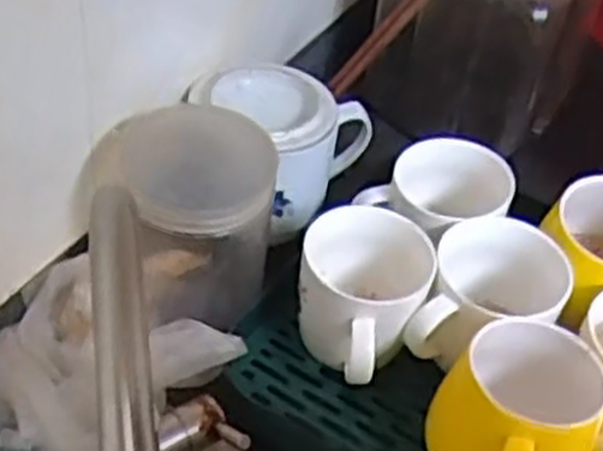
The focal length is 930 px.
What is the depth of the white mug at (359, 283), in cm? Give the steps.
Opposite edges: (364, 205), (364, 384)
Physical size ≈ 11.7 cm
Size in pixels = 384 − 205 = 179 px
Depth = focal length × physical size ÷ size in pixels = 930 × 11.7 ÷ 179 = 60.8 cm
